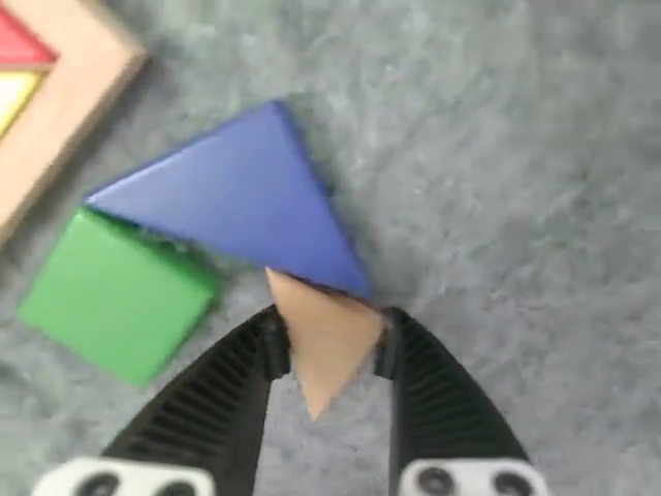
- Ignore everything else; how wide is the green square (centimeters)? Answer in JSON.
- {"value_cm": 3.6}
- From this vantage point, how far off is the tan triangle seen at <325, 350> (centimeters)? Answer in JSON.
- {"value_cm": 11.6}
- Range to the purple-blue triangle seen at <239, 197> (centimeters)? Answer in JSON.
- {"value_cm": 10.1}
